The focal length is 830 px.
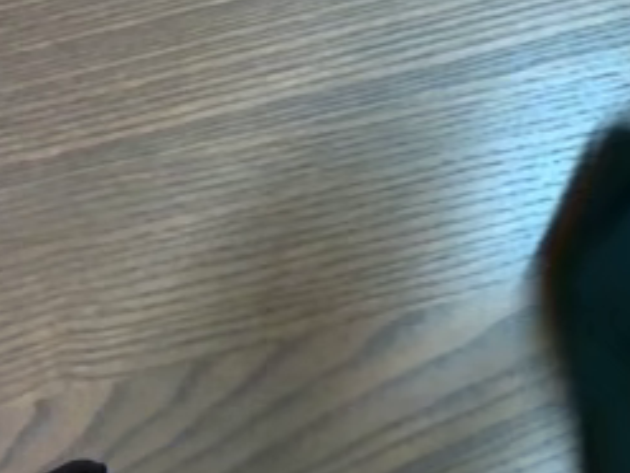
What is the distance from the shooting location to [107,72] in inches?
13.58

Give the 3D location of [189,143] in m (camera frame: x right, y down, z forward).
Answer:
(-0.046, -0.036, 0.339)

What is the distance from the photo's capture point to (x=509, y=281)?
0.32m

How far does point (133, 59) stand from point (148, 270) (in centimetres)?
8.2

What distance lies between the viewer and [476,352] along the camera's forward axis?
1.048 ft

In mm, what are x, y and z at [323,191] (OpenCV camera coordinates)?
(5, -17, 330)

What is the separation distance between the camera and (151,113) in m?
0.34

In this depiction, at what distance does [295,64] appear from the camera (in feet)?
1.09

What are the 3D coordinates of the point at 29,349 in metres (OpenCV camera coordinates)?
(-0.106, 0.043, 0.351)

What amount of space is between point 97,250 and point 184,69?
0.253ft

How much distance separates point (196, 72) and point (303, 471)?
0.16 metres

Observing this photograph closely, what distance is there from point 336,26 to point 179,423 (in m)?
0.17

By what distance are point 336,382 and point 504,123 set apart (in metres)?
0.12

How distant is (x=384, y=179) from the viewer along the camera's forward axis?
325 mm

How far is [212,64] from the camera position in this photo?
0.34m

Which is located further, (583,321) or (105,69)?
(105,69)

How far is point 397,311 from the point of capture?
1.066 ft

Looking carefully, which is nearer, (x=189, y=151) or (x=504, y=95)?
(x=504, y=95)

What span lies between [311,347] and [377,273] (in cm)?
3.8

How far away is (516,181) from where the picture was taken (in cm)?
31.6

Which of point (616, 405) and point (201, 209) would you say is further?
point (201, 209)
